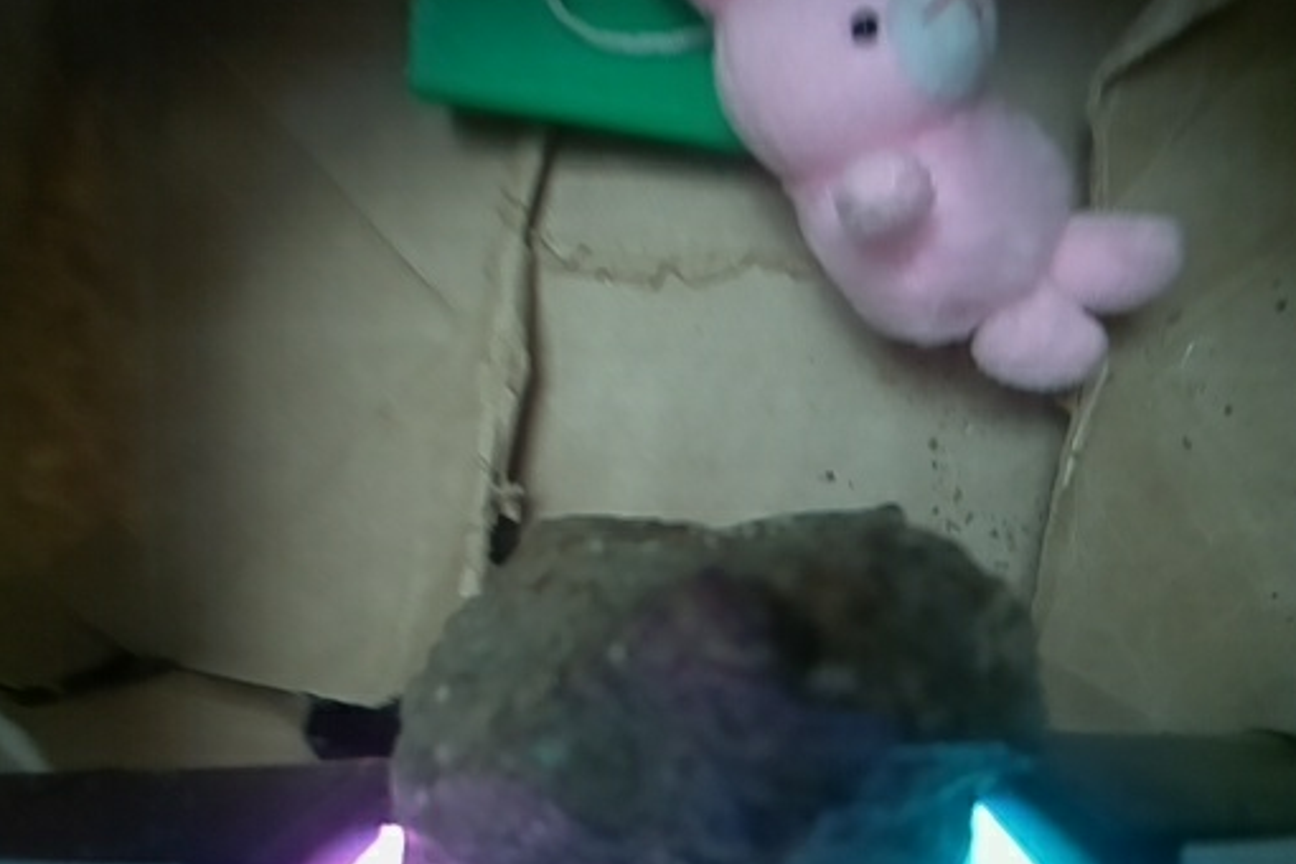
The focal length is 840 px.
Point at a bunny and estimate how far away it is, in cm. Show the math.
Position in the image: (928, 191)
Edge pixels: (786, 187), (995, 25)
Apparent size = √((995 − 786)² + (187 − 25)²) = 264 px
Actual size ≈ 3.7 cm
Distance from the camera = focal length × actual size / apparent size = 840 × 3.7 / 264 = 11.8 cm
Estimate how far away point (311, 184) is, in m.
0.180
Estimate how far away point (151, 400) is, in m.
0.190
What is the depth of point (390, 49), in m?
0.174
